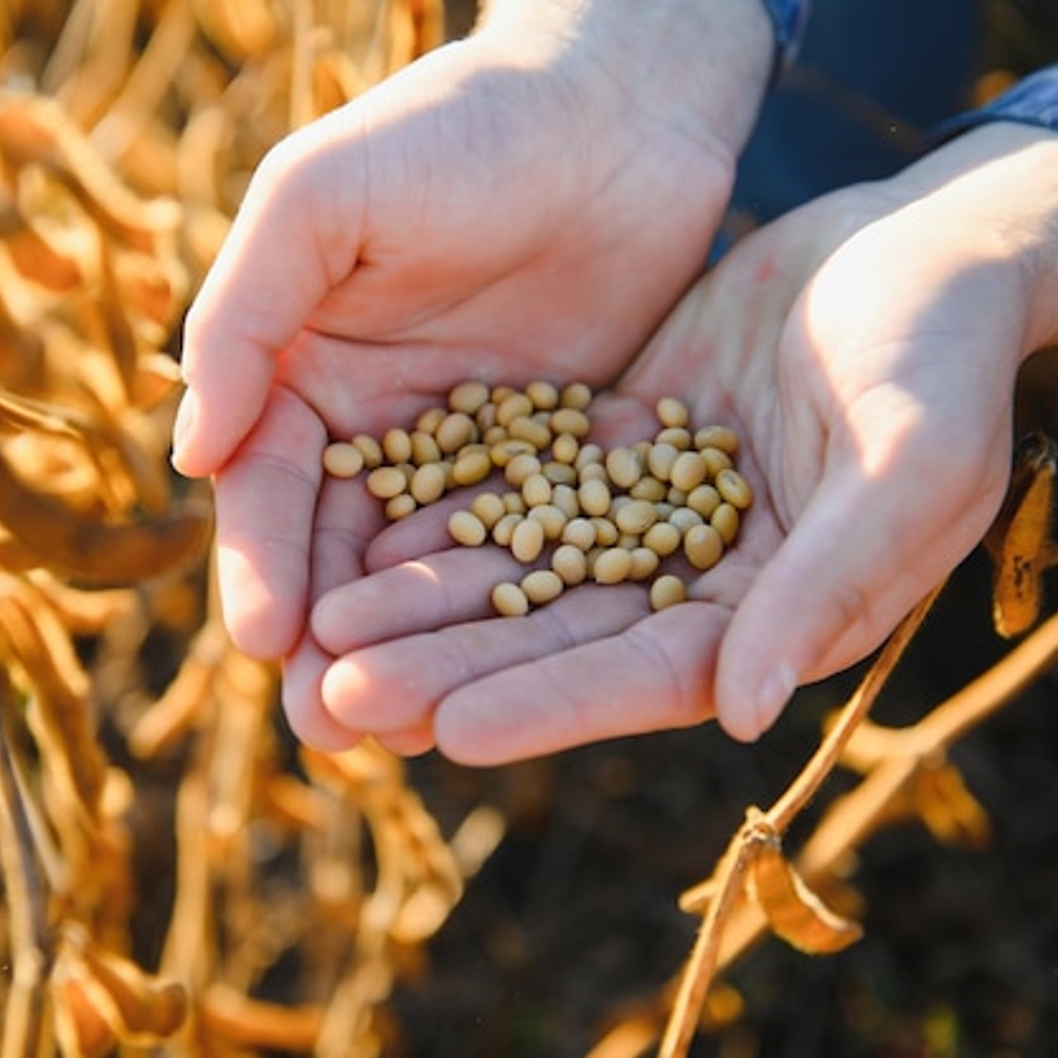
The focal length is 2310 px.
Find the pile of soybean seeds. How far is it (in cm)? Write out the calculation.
Location: (561, 488)
Edge pixels: (328, 447), (739, 518)
Apparent size = √((739 − 328)² + (518 − 447)²) = 417 px
Actual size ≈ 9.0 cm
Distance = focal length × actual size ÷ apparent size = 2310 × 9.0 ÷ 417 = 49.9 cm
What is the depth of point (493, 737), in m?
0.420
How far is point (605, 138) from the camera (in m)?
0.517
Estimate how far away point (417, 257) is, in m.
0.490
